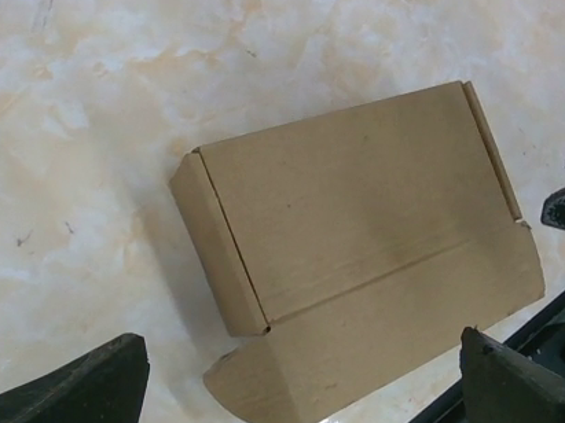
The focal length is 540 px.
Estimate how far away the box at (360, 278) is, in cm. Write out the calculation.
True size ≈ 14.0 cm
Edge pixels: (319, 117), (387, 382)
Size in pixels = √((387 − 319)² + (382 − 117)²) = 274 px
Depth = focal length × true size ÷ size in pixels = 540 × 14.0 ÷ 274 = 27.6 cm
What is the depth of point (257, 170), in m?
0.259
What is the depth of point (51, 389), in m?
0.101
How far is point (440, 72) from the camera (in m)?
0.386
